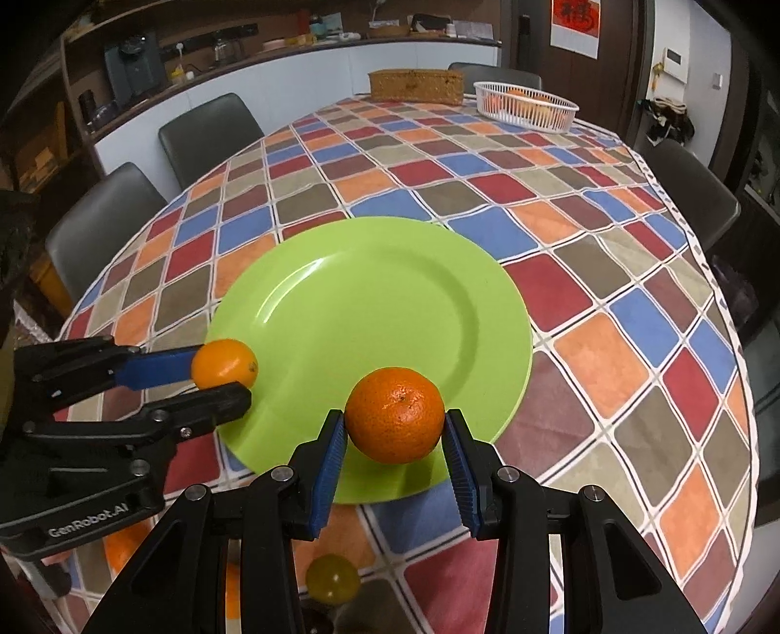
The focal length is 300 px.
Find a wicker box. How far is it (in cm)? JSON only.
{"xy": [399, 84], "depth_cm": 59.7}
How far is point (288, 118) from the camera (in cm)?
108.7
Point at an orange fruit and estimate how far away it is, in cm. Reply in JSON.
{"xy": [394, 412], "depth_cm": 10.7}
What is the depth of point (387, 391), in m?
0.112
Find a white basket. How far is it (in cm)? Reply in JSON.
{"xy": [540, 110], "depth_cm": 46.2}
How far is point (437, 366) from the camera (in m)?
0.180
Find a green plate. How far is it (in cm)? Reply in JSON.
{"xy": [350, 298], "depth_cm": 21.6}
